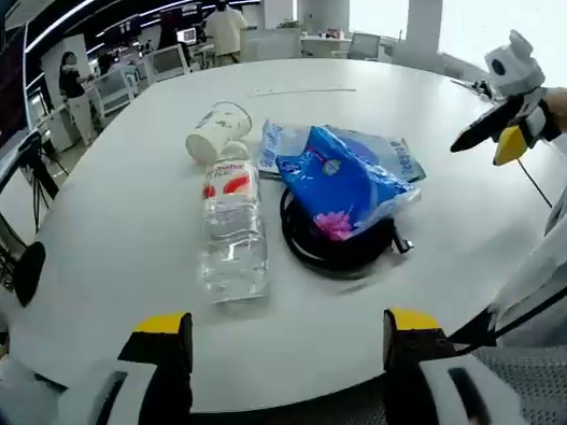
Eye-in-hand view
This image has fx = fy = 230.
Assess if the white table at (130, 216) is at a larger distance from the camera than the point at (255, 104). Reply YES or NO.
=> NO
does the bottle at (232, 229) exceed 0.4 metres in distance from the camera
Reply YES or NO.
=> NO
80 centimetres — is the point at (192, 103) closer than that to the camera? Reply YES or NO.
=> YES
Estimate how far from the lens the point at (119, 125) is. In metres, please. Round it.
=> 0.49
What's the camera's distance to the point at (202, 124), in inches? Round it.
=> 11
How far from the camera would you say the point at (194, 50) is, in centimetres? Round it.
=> 245
